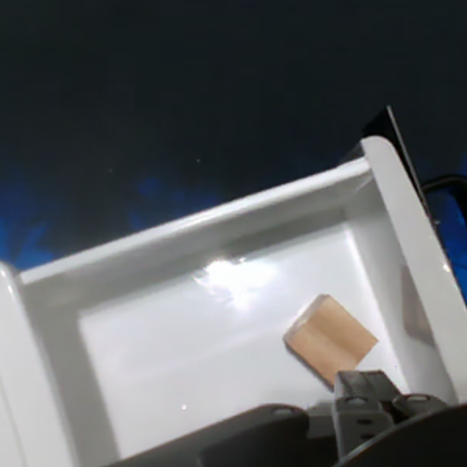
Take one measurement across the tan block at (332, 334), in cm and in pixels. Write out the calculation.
Physical size ≈ 3.0 cm
Endpoints: (305, 365), (351, 315)
Size in the image = √((351 - 305)² + (365 - 315)²) = 68 px
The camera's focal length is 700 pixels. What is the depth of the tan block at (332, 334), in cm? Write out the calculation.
Depth = focal length × physical size / size in the image = 700 × 3.0 / 68 = 30.9 cm
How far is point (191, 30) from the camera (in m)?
0.462
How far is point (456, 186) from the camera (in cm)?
29.7
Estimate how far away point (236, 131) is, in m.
0.456
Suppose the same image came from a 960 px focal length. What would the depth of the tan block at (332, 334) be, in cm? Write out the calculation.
Depth = focal length × physical size / size in the image = 960 × 3.0 / 68 = 42.4 cm
